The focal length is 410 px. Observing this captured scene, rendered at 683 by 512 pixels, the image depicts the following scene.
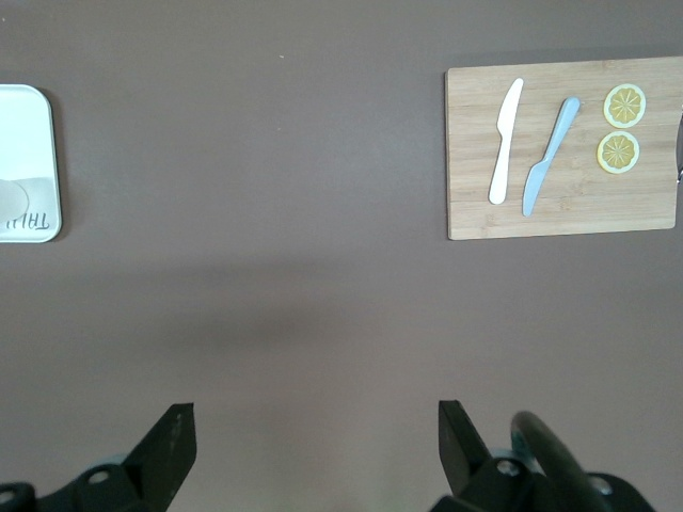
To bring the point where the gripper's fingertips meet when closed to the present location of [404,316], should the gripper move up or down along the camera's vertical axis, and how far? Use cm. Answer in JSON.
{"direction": "down", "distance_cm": 2.9}

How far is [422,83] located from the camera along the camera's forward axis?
0.580 meters

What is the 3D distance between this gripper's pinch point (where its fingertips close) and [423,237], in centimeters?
47.3

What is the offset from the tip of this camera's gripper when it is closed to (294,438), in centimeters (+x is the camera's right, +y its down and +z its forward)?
(-6.8, 22.8, 48.8)

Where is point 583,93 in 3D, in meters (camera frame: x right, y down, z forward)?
(0.333, -0.229, 0.570)

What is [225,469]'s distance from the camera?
65.9cm

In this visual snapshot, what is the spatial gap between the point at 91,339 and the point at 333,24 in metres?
0.587

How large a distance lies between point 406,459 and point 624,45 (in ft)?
2.274

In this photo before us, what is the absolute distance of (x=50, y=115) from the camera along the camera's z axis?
22.76 inches

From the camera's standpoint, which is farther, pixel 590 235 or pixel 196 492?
pixel 196 492

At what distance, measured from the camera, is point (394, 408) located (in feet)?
2.120

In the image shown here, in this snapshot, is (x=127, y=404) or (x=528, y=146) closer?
(x=528, y=146)

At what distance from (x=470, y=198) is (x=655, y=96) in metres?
0.295

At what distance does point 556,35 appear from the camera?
1.878ft

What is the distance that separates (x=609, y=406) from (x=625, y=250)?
25.1 cm

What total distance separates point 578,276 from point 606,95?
0.261m

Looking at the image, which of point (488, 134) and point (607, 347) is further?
point (607, 347)

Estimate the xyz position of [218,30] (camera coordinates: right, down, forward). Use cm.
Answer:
(-17.4, -31.6, 56.8)

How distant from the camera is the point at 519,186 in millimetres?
585

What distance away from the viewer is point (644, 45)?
1.885ft

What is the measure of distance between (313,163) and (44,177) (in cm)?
38.9

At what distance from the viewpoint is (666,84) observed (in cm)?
57.3

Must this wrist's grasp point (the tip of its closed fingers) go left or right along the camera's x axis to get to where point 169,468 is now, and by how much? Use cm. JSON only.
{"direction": "left", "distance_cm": 4.3}

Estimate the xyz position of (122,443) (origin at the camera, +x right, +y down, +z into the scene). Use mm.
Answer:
(-353, 296, 651)

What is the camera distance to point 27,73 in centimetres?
57.4
